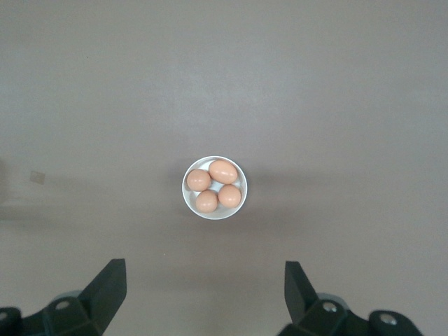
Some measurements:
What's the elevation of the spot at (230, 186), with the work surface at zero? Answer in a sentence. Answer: Relative to the work surface, the height of the spot at (230, 186) is 37 mm.
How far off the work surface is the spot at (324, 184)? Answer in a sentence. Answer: The spot at (324, 184) is 0 mm above the work surface.
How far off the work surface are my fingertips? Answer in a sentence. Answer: To bring its tips level with the work surface, the hand must descend 380 mm.
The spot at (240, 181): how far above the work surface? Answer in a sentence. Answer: Measured up from the work surface, the spot at (240, 181) is at 26 mm.
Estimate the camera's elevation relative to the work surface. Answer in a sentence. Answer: The camera is 533 mm above the work surface.
